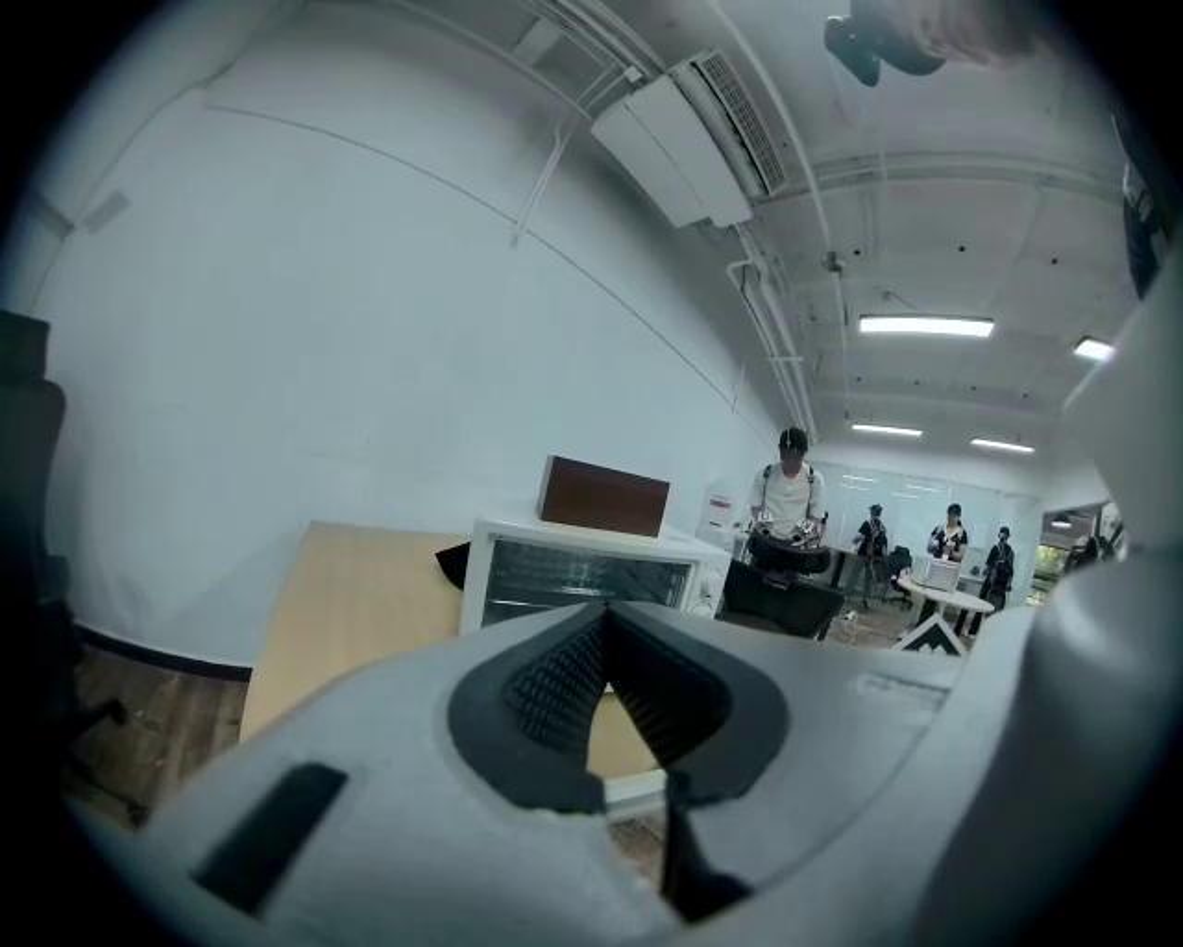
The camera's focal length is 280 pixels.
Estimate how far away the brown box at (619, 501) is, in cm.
45.6
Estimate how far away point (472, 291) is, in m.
0.969
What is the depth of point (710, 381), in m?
2.368
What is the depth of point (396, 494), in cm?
89.6
